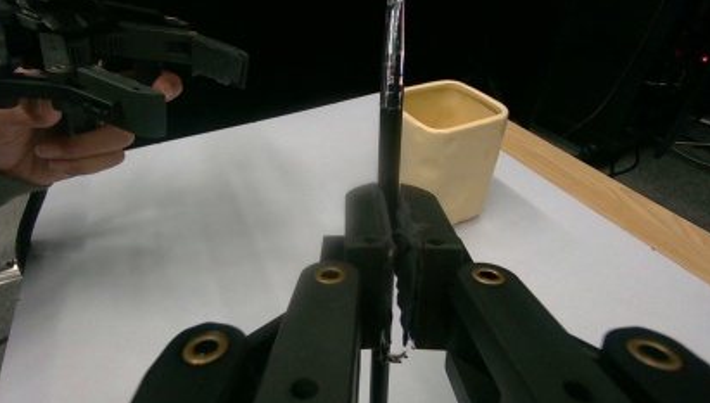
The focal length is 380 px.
Prompt: Kindly provide the distance between the surface at column 524, row 256 and the surface at column 171, row 211. Measure in meters.
Response: 0.339 m

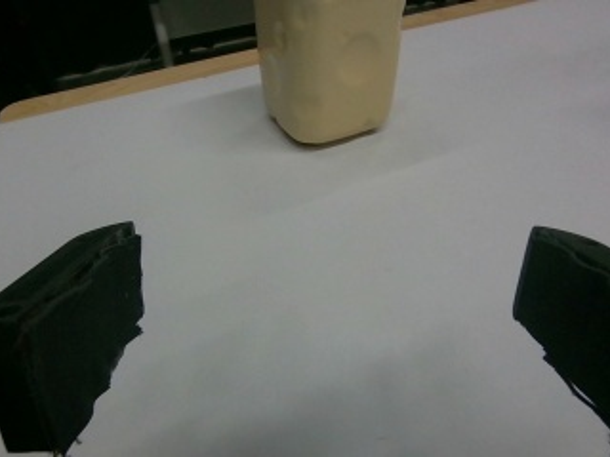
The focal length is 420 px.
Prompt: Kindly provide the distance between the surface at column 71, row 383 and the surface at column 197, row 404. Measure in meters.
Response: 0.112 m

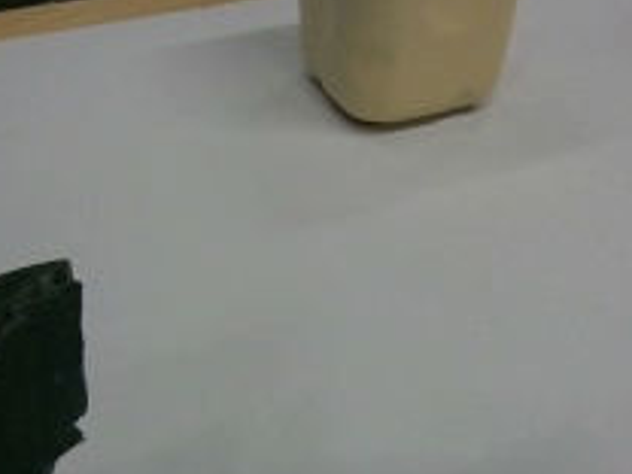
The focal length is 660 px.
Prompt: Kindly provide the distance between the surface at column 92, row 47 and the surface at column 426, row 323. Measure in meters.
Response: 0.264 m

